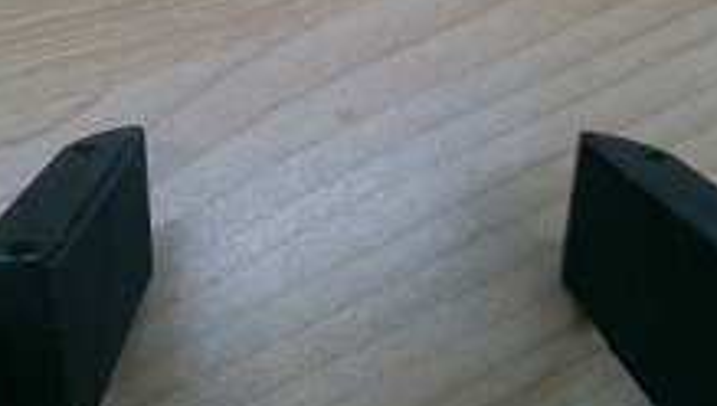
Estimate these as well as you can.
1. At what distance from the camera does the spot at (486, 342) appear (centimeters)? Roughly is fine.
Around 10 cm.
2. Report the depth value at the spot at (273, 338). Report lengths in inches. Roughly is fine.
I'd say 4 in.
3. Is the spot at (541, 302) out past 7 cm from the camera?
Yes
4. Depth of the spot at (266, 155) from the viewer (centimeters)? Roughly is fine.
Roughly 11 cm.
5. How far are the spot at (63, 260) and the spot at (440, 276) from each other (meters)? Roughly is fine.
That's roughly 0.06 m.
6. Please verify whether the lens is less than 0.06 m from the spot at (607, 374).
No
